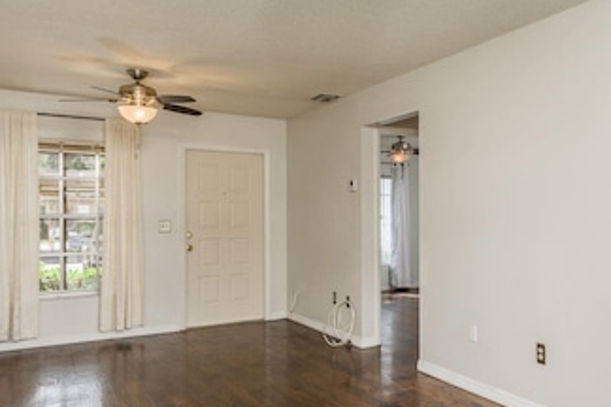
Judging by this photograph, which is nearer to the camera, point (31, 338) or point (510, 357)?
point (510, 357)

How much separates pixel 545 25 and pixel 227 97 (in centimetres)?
342

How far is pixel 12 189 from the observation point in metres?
5.87

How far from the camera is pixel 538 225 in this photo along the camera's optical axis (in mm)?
3226

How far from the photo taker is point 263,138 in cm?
696

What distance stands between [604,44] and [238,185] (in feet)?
15.6

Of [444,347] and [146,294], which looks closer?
[444,347]

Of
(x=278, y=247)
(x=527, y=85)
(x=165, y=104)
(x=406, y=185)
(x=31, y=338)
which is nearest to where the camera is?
(x=527, y=85)

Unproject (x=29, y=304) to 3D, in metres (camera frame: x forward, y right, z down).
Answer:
(5.90, -2.55, 0.97)

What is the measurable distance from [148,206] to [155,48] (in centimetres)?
253

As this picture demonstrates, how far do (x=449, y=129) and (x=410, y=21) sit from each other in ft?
3.18

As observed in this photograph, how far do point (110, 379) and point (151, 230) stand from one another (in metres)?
2.07

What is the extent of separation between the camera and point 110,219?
6.14 meters

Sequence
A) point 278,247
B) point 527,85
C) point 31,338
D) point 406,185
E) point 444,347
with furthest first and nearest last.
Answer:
point 406,185, point 278,247, point 31,338, point 444,347, point 527,85

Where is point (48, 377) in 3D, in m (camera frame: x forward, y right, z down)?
(4.82, -1.96, 1.38)

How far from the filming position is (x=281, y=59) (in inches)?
172

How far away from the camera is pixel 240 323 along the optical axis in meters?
6.77

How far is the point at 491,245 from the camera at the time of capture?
363cm

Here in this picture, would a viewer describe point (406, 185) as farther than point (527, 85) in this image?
Yes

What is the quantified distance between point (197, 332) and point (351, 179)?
244 centimetres

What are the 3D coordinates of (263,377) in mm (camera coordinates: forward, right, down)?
(4469, -300, 1374)

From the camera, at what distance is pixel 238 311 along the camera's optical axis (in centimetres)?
683

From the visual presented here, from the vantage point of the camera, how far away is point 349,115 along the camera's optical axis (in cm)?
553
